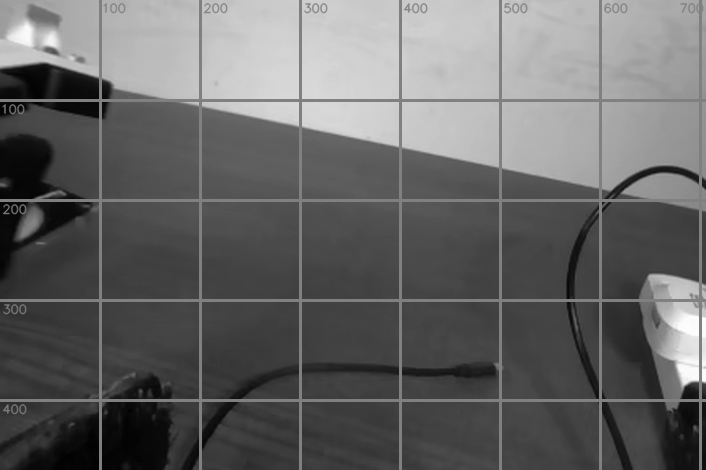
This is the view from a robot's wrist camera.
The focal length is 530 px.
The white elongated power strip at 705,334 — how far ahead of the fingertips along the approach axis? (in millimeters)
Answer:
196
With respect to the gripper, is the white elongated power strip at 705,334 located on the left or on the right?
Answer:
right
